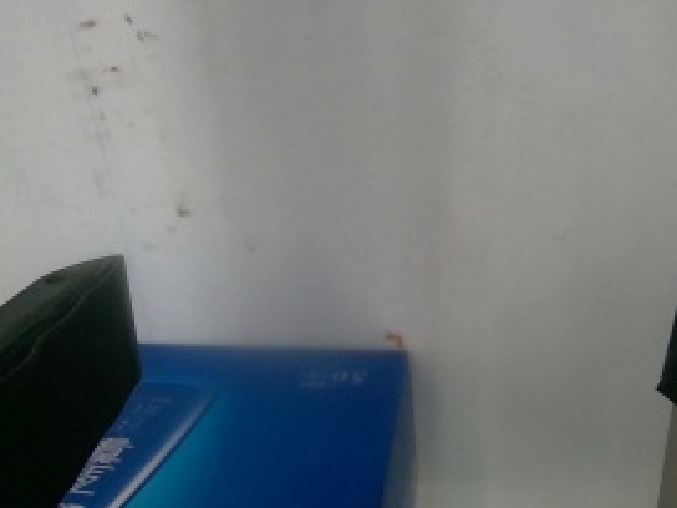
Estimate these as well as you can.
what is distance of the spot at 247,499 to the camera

20.7 centimetres from the camera.

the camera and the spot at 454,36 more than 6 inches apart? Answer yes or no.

yes

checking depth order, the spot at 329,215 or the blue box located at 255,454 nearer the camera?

The blue box located at 255,454, it seems.

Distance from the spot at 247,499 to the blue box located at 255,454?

It's about 2.5 centimetres.

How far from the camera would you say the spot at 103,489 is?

It's 21.7 centimetres away.

